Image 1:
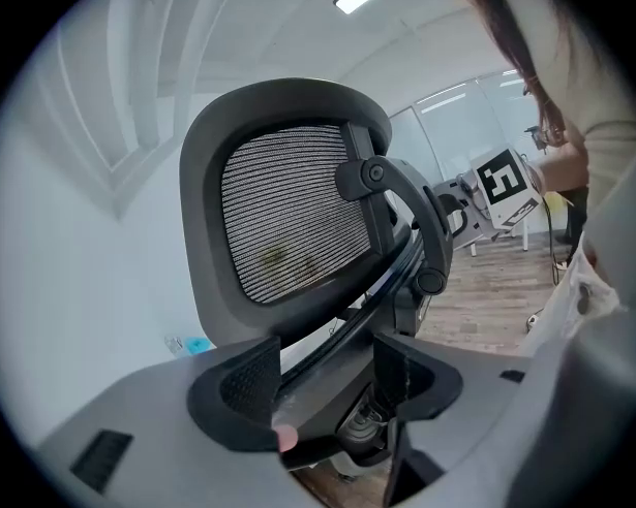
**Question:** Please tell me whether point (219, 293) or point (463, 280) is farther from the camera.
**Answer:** point (463, 280)

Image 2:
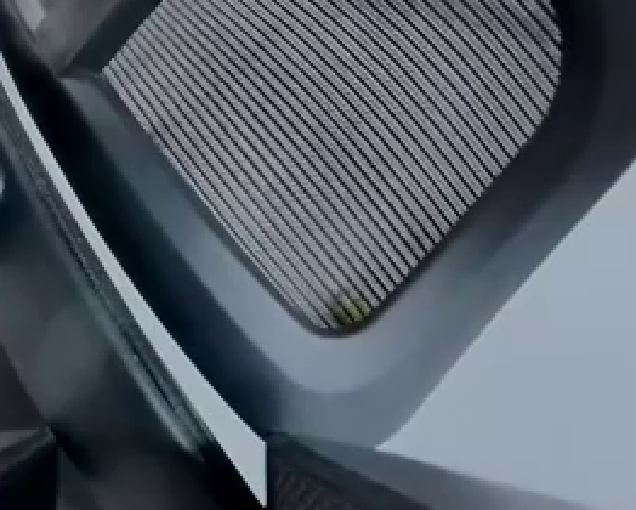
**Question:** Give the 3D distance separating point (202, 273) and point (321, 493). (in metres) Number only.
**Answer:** 0.06

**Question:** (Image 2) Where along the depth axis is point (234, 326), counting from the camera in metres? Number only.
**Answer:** 0.10

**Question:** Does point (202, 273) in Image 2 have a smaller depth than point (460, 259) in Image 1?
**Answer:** Yes.

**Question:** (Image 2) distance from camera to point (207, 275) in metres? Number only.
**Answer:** 0.10

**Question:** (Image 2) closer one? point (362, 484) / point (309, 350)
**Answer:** point (362, 484)

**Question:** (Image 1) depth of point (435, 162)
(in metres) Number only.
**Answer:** 1.78

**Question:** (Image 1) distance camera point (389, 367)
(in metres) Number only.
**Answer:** 0.07

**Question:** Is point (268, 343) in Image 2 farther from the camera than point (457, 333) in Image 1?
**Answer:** No.

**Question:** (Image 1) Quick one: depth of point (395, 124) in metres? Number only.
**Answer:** 1.97

